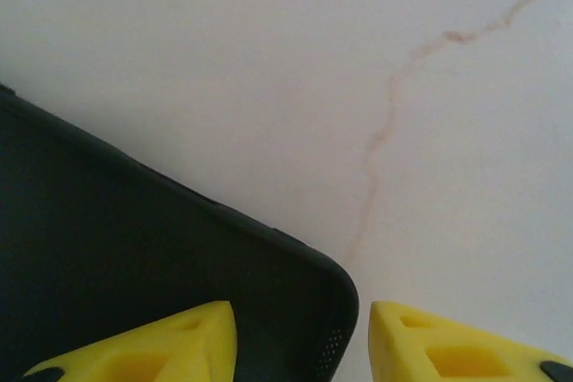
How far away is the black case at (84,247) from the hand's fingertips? The gap is 4.9 centimetres.
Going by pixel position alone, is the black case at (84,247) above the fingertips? Yes.
